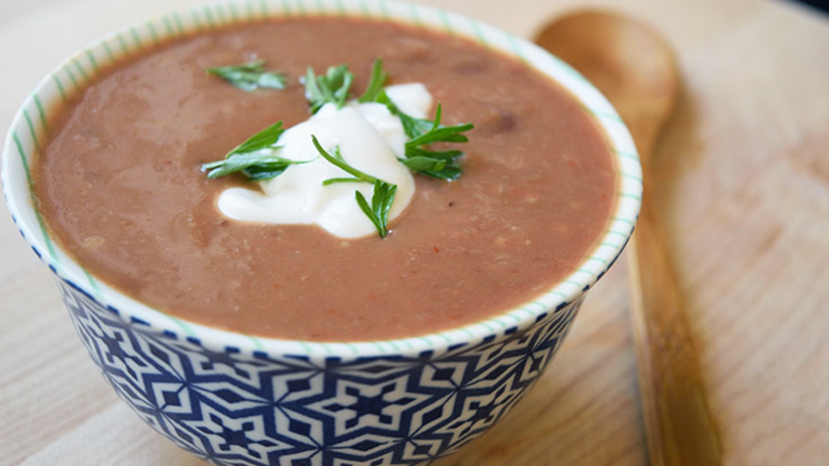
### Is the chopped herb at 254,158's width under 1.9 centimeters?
Yep

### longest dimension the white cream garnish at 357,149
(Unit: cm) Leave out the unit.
4.2

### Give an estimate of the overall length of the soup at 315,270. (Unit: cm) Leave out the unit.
10.8

